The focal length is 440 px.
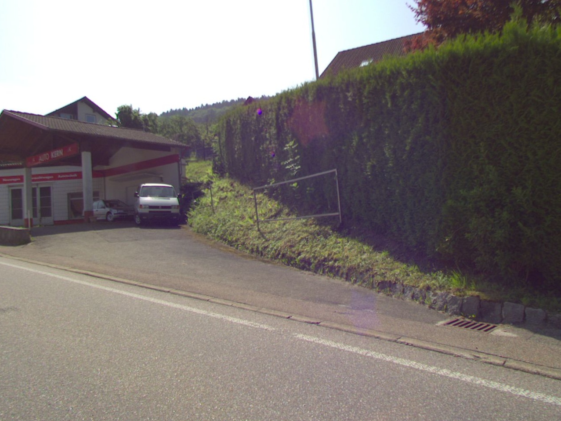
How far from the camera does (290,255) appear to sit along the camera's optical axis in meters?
10.0

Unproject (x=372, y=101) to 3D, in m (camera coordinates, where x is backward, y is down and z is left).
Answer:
(-7.95, -1.94, -1.69)

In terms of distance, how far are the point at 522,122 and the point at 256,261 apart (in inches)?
273

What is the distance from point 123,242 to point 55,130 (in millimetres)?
8330

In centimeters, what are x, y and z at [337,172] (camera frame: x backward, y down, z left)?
(-959, -80, -125)

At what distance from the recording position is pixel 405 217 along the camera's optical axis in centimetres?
732

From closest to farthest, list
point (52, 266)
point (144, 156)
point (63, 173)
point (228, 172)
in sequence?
point (52, 266) < point (228, 172) < point (144, 156) < point (63, 173)

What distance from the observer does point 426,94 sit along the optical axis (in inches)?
257

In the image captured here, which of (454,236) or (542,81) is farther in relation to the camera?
(454,236)

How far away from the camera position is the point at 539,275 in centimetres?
577

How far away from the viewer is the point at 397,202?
7.42m

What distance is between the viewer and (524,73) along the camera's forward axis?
5585 millimetres

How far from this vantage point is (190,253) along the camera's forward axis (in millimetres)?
12357

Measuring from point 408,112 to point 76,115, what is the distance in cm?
5729

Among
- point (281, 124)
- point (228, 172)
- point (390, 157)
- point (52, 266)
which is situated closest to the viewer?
point (390, 157)

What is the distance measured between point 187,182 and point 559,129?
25.6 m

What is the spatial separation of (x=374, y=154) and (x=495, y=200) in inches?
105

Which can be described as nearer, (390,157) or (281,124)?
(390,157)

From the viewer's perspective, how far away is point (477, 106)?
19.5 ft

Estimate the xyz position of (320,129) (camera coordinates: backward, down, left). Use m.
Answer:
(-10.30, -1.87, -0.95)

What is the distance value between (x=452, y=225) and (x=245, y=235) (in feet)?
26.7

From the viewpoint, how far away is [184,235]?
17212 millimetres

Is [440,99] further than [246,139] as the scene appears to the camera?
No
